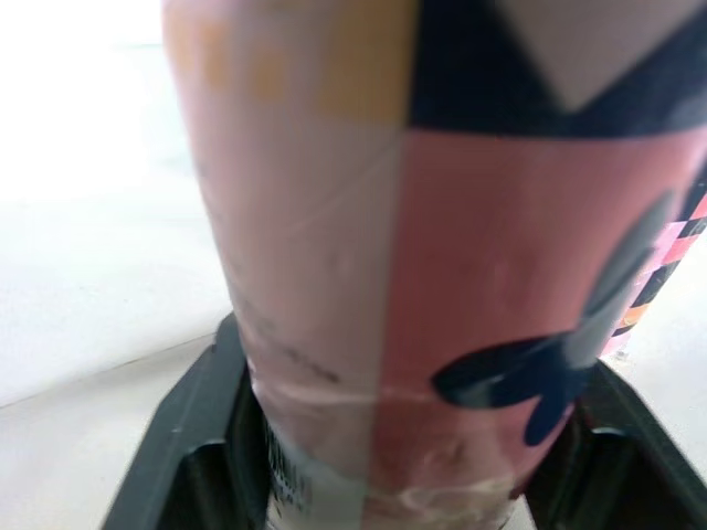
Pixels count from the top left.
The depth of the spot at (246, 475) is 6.1 centimetres.
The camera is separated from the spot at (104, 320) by 13.3 centimetres.
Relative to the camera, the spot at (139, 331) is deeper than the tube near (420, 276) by 8.3 centimetres.
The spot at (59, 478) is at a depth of 9.5 centimetres.
